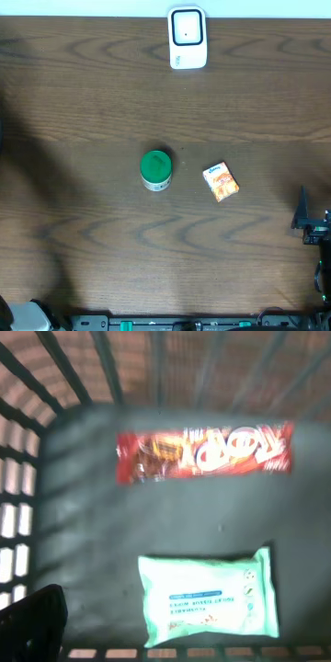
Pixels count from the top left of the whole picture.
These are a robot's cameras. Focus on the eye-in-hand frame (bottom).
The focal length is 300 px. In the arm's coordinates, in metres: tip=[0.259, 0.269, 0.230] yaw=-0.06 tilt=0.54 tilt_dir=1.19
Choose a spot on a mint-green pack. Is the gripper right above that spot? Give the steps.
Mint-green pack: at (208, 598)
Going straight down, the gripper lands at: (166, 540)
Error right in the picture ≈ 0.039 m
Error up in the picture ≈ -0.052 m
Picture right, in the arm's axes = (cos(yaw), sin(yaw)) = (cos(-0.06), sin(-0.06)) = (0.998, -0.060)
Picture up, in the arm's axes = (-sin(yaw), cos(yaw)) = (0.060, 0.998)
Move = error right × picture right + error up × picture up = 0.039 × (0.998, -0.060) + (-0.052) × (0.060, 0.998) = (0.036, -0.054) m
New position = tip + move = (0.259, 0.269) + (0.036, -0.054) = (0.295, 0.215) m
Distance to move = √(0.036² + (-0.054)²) = 0.065 m
Lined up (within 0.02 m)? 0.065 ≥ 0.02, so no
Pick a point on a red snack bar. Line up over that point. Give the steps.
Red snack bar: at (203, 455)
Going straight down, the gripper lands at: (166, 540)
Error right in the picture ≈ 0.035 m
Error up in the picture ≈ 0.084 m
Picture right, in the arm's axes = (cos(yaw), sin(yaw)) = (cos(-0.06), sin(-0.06)) = (0.998, -0.060)
Picture up, in the arm's axes = (-sin(yaw), cos(yaw)) = (0.060, 0.998)
Move = error right × picture right + error up × picture up = 0.035 × (0.998, -0.060) + 0.084 × (0.060, 0.998) = (0.040, 0.082) m
New position = tip + move = (0.259, 0.269) + (0.040, 0.082) = (0.299, 0.351) m
Distance to move = √(0.040² + 0.082²) = 0.091 m
Lined up before the move (within 0.02 m)? 0.091 ≥ 0.02, so no
